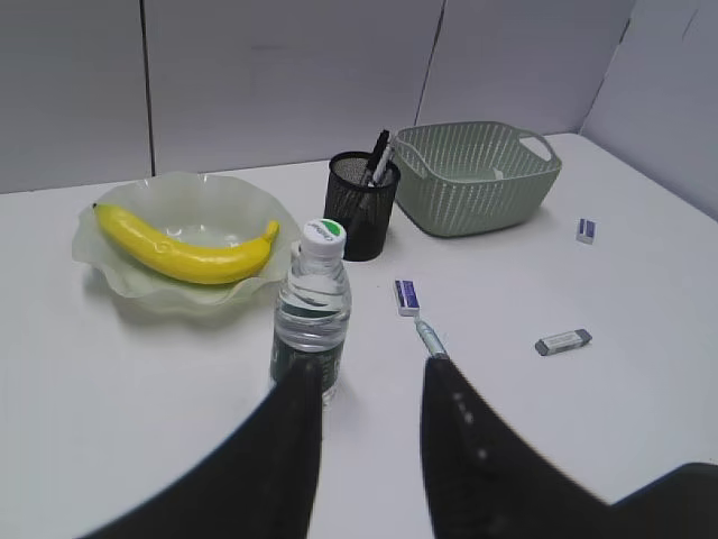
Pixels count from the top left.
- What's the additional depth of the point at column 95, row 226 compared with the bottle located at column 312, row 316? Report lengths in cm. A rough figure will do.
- About 14 cm.
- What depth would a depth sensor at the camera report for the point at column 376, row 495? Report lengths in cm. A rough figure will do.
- About 41 cm.
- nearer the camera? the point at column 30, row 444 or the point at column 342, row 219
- The point at column 30, row 444.
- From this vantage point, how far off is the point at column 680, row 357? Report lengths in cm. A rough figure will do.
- About 60 cm.
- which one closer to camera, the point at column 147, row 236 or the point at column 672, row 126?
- The point at column 147, row 236.
